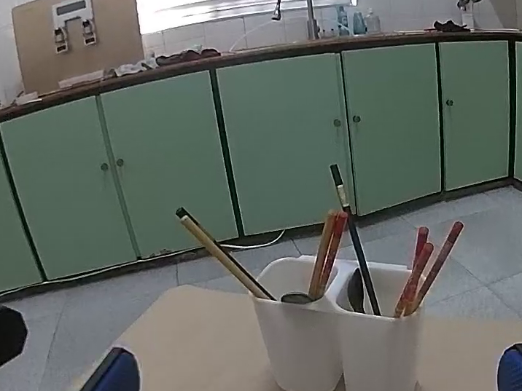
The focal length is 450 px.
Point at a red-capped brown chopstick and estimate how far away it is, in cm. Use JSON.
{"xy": [413, 311], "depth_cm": 33.6}
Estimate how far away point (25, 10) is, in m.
1.390
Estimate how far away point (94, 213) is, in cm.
159.3
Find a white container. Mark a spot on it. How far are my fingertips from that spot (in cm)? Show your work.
Where the fingertips would meet: at (321, 345), depth: about 12.9 cm
White container: at (380, 348), depth: about 35.4 cm
Forward = object depth - fingertip depth = 35.4 - 12.9 = 22.5 cm
Right of the fingertips: about 5.0 cm
Down from the fingertips: about 6.7 cm
Total distance = sqrt(forward^2 + right^2 + down^2) = sqrt(22.5^2 + 5.0^2 + 6.7^2) = 24.0 cm
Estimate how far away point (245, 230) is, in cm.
181.1
